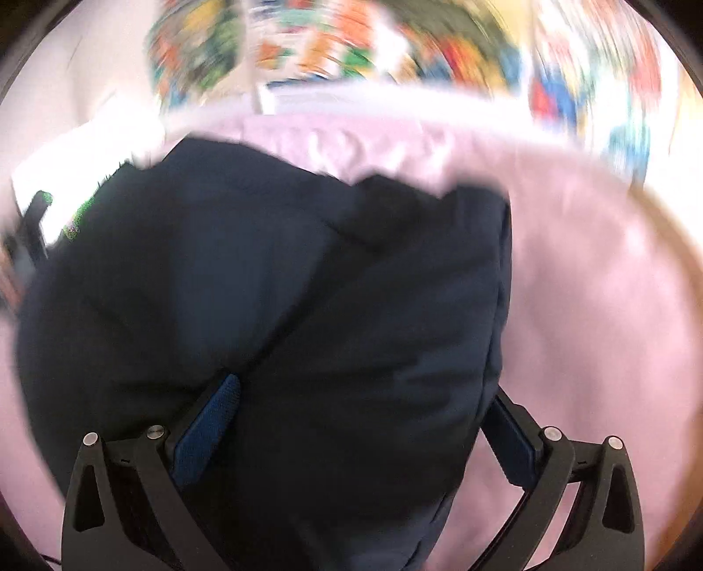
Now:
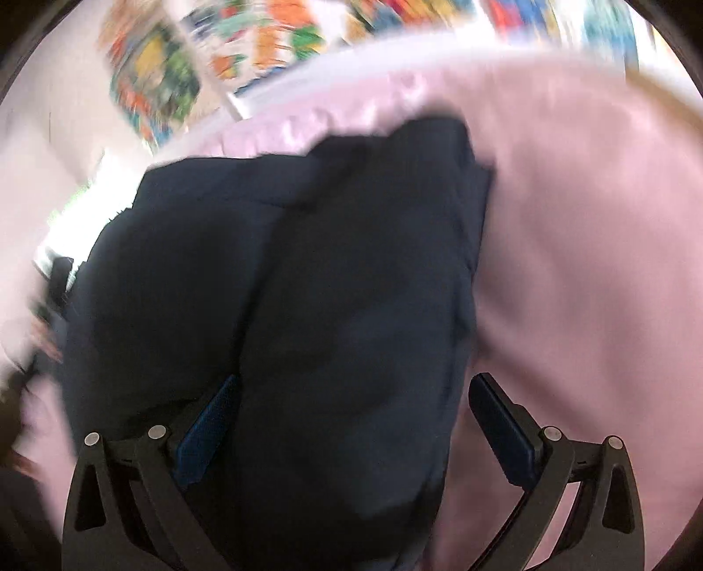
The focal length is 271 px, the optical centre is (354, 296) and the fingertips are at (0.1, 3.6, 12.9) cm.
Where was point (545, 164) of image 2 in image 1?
[552, 259]
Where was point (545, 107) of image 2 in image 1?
[561, 205]
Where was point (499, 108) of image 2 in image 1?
[518, 192]
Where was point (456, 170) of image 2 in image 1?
[499, 246]
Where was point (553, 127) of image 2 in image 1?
[564, 226]
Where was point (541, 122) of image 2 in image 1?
[554, 219]
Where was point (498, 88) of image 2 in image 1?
[518, 171]
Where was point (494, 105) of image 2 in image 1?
[516, 189]
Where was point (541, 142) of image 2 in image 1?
[552, 238]
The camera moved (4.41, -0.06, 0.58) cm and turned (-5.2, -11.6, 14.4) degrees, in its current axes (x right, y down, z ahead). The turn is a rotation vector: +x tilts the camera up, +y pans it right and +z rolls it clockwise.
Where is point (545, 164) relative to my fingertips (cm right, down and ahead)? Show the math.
Match in image 1: (552, 259)
Lens distortion: significant, but it mostly cancels in the depth
Corrected for the turn = (552, 259) rotated by (5.2, 11.6, -14.4) degrees = (636, 156)
Disparity in x = 636 − 545 = 91 px
Pixels from centre = 636 − 354 = 282 px
Depth = (focal length × move right − pixels from centre × move ahead) / disparity = (271 × 4.41 − 282 × 0.58) / 91 = (1195.11 − 163.56) / 91 = 1031.55 / 91 = 11.3 cm
Right of the camera ≈ 11.0 cm
Down from the camera ≈ -7.5 cm
Offset = (right, down, depth) − fingertips = (11.0, -7.5, 11.3) − (0.1, 3.6, 12.9) = (10.9, -11.1, -1.6) cm
Between the fingers? no
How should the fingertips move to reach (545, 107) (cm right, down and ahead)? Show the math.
Match in image 1: (561, 205)
Lens distortion: significant, but it mostly cancels in the depth
Corrected for the turn = (561, 205) rotated by (5.2, 11.6, -14.4) degrees = (636, 84)
Disparity in x = 636 − 545 = 91 px
Pixels from centre = 636 − 354 = 282 px
Depth = (focal length × move right − pixels from centre × move ahead) / disparity = (271 × 4.41 − 282 × 0.58) / 91 = (1195.11 − 163.56) / 91 = 1031.55 / 91 = 11.3 cm
Right of the camera ≈ 13.0 cm
Down from the camera ≈ -12.8 cm
Offset = (right, down, depth) − fingertips = (13.0, -12.8, 11.3) − (0.1, 3.6, 12.9) = (12.9, -16.4, -1.6) cm
Between the fingers? no
